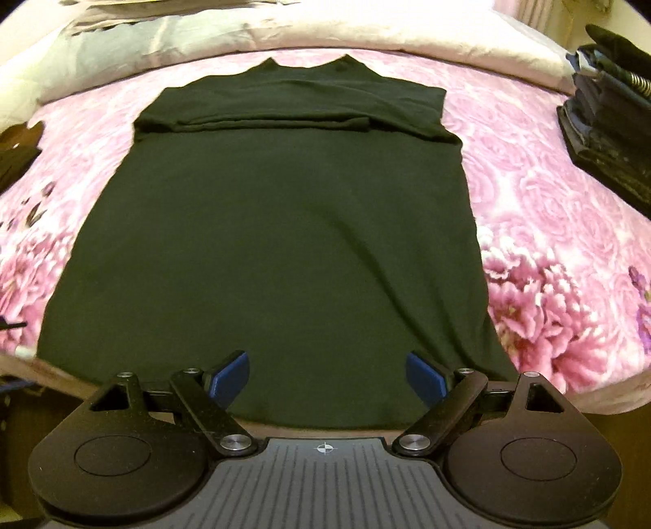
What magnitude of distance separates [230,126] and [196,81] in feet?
0.776

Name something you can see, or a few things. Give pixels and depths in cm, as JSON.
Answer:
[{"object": "dark shirt", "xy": [276, 243], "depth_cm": 28.4}, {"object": "bedspread", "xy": [549, 243], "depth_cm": 30.9}]

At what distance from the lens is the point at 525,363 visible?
0.241 m

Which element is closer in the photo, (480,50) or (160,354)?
(160,354)

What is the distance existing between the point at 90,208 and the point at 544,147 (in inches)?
29.65

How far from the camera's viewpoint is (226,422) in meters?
0.065

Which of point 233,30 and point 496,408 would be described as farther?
point 233,30

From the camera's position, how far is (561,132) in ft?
1.517

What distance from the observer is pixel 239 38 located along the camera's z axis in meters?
0.523

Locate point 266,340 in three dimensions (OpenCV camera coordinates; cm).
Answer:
(-4.9, 4.9, 23.6)

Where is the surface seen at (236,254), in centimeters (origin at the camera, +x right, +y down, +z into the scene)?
(-8.6, -2.4, 27.6)

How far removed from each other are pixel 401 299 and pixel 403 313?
0.012 metres

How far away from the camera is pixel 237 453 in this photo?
0.053m

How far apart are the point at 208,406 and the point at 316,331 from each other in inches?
6.82

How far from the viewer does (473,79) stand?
53.2 cm

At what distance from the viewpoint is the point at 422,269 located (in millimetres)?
267

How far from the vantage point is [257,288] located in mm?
259

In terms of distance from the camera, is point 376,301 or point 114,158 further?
point 114,158
